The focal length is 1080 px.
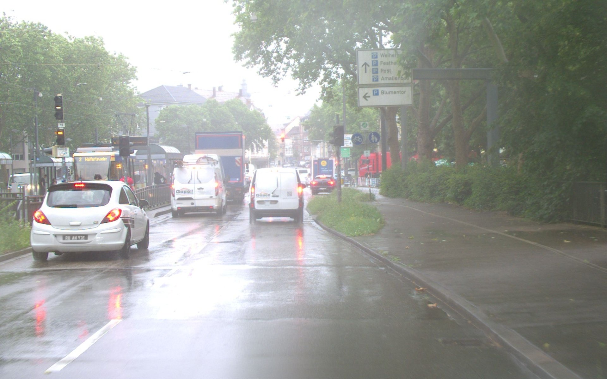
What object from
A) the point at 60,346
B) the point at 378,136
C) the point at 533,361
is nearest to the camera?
the point at 533,361

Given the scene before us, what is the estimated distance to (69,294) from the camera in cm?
1851

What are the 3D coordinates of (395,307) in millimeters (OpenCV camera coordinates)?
(3123, 4048, 36073)

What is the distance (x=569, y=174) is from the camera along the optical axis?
83.6ft

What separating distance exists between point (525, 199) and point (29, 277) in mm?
14715

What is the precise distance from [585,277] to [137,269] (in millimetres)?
7908

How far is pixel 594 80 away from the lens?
2626cm

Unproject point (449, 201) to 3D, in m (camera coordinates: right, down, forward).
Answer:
(5.95, 0.61, 43.56)

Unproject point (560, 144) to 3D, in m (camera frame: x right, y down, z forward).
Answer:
(5.84, -0.92, 24.46)

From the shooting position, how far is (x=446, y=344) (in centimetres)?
987

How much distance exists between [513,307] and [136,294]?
8.61 m

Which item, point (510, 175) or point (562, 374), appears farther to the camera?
point (510, 175)

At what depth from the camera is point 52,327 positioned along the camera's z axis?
18.5 m

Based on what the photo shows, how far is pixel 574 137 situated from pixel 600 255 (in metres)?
7.36

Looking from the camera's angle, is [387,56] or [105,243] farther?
[387,56]

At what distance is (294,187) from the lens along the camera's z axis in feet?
112

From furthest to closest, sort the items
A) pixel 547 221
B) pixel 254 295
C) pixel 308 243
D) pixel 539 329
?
pixel 254 295
pixel 308 243
pixel 547 221
pixel 539 329

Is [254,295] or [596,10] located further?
[254,295]

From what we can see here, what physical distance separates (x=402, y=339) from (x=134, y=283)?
61.3 feet

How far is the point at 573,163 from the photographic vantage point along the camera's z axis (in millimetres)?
25847

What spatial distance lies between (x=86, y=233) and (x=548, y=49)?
15304mm

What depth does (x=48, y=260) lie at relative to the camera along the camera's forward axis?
735 inches

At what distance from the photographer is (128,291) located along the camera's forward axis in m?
18.7
